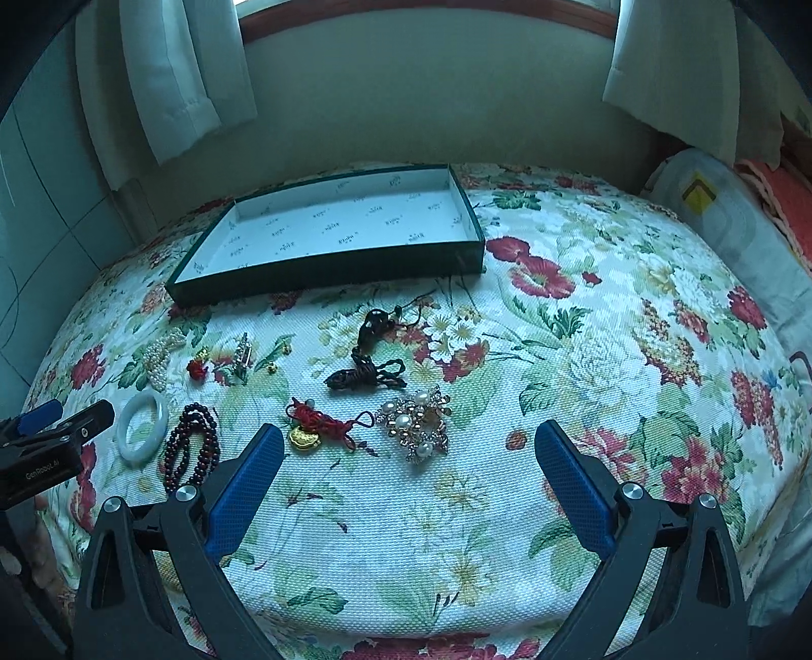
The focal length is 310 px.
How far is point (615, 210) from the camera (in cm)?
35.6
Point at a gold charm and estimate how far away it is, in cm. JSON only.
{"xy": [303, 440], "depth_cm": 17.4}
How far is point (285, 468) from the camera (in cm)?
16.9
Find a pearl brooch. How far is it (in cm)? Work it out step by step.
Position in the image: (412, 420)
Opposite edges: (408, 396), (427, 458)
Span in pixels = sqrt((427 - 408)^2 + (458 - 396)^2) = 65 px
Physical span ≈ 3.7 cm
Distance = focal length * physical span / span in pixels = 310 * 3.7 / 65 = 17.6 cm
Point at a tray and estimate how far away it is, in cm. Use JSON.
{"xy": [393, 223], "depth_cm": 34.0}
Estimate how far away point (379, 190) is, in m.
0.40
